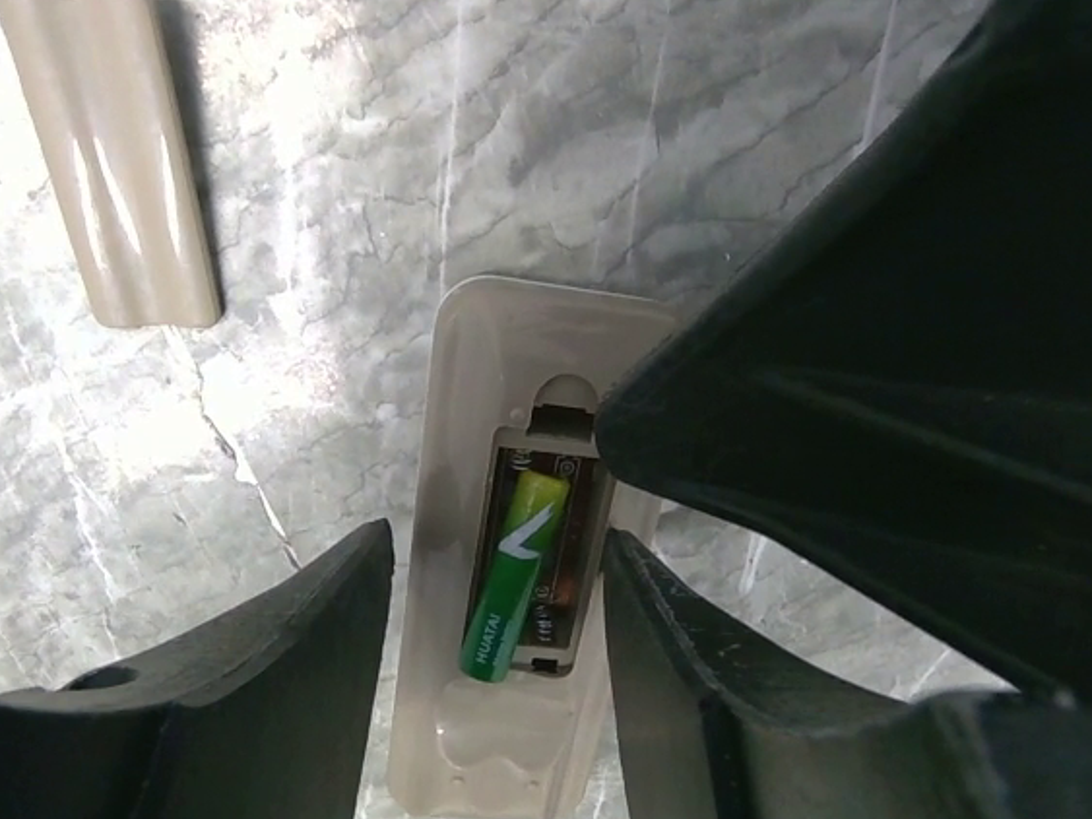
**Suppose the small beige battery cover @ [86, 41] gets flicked horizontally so it leaves the picture as soon as possible. Does it go left or right? Format: JSON**
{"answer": "left"}

**Would a gripper entering from the right border of the photo reach the small beige battery cover @ [86, 41] sooner than one entering from the left border? Format: JSON**
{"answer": "no"}

